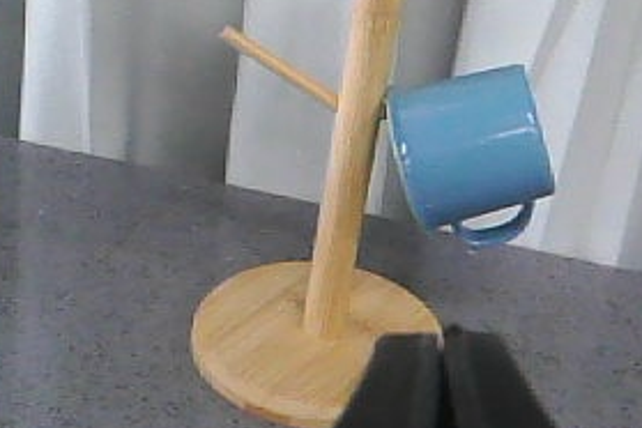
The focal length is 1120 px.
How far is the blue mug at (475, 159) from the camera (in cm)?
51.8
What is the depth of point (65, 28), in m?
0.69
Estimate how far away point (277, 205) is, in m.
0.70
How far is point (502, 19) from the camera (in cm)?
65.0
